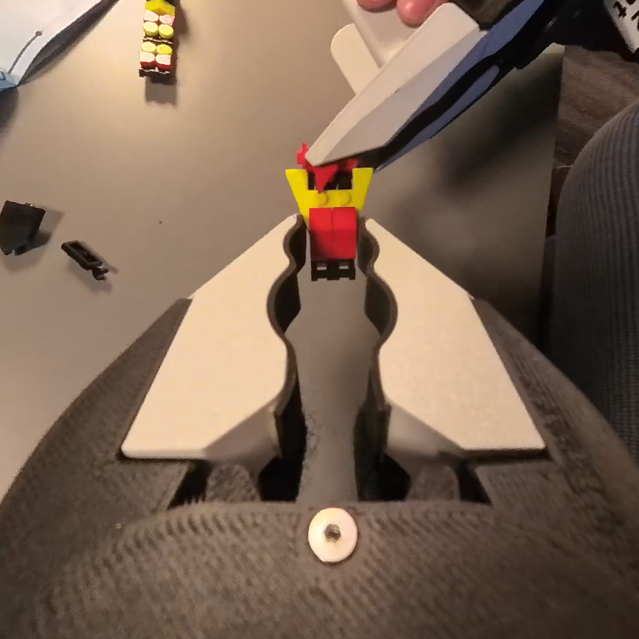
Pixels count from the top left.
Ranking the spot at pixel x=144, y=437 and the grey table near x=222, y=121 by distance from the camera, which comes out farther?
The grey table near x=222, y=121

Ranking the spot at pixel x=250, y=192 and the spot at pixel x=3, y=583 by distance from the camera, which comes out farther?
The spot at pixel x=250, y=192

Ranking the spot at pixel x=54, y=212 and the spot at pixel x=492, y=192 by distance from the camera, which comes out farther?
The spot at pixel x=492, y=192

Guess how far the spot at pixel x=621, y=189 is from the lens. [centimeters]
19.1 cm

